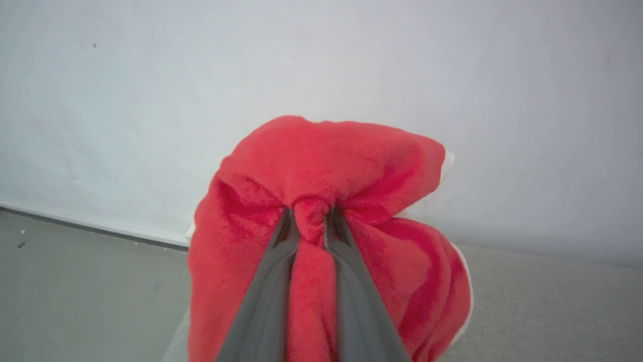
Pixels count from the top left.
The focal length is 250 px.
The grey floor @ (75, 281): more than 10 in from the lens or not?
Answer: Yes.
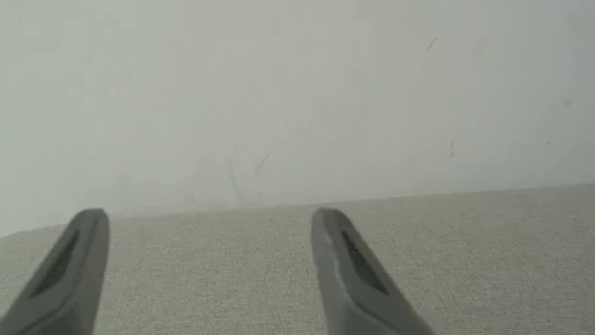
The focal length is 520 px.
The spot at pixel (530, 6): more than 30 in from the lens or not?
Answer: No.
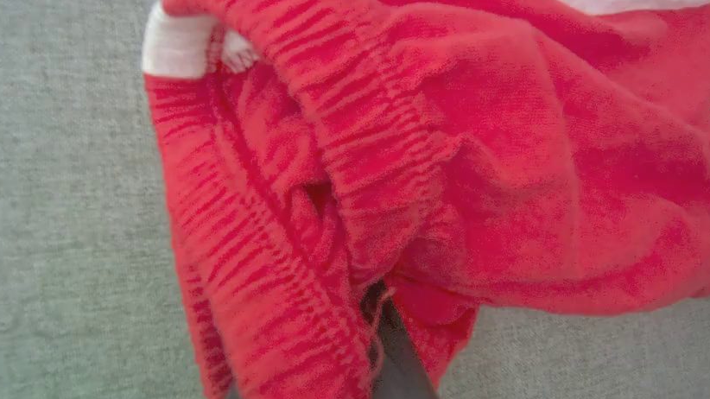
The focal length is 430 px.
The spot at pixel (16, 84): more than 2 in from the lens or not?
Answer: Yes.
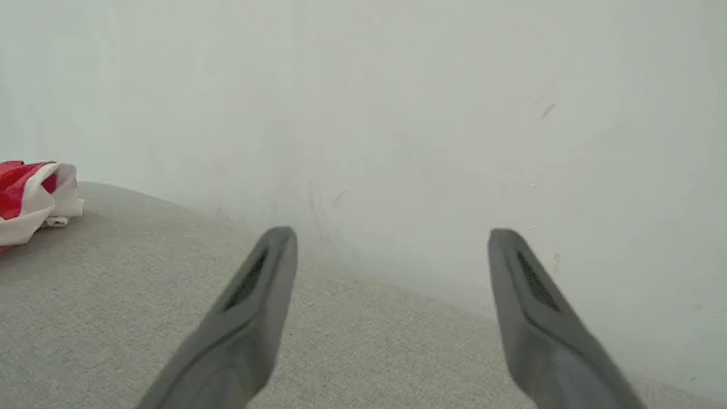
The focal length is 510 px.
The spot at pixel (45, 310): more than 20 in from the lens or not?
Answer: No.
